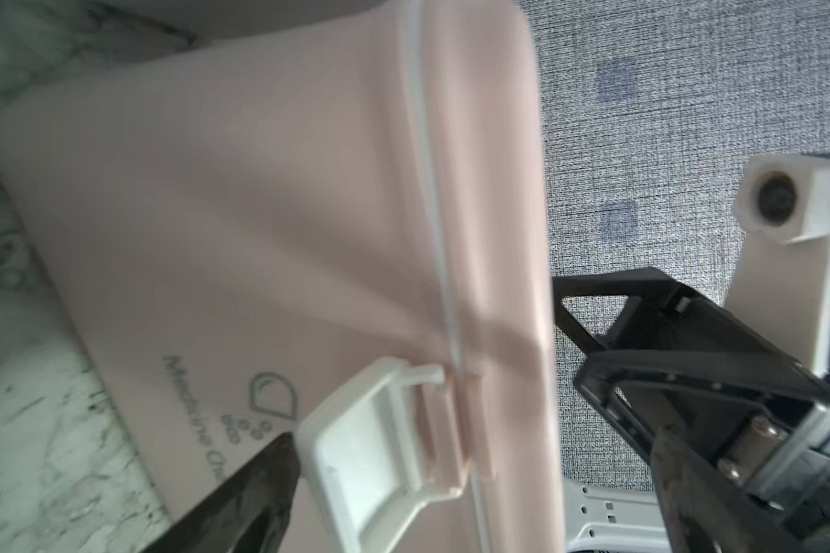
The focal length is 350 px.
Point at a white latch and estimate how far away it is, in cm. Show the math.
Pixel: (370, 472)
Edges: (354, 377), (414, 517)
Size in the image = sqrt((414 - 354)^2 + (517 - 377)^2) = 152 px
Actual size: about 4.0 cm
Distance = focal length * actual size / size in the image = 350 * 4.0 / 152 = 9.2 cm
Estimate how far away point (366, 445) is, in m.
0.083
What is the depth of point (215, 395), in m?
0.114
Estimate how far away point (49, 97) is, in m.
0.107
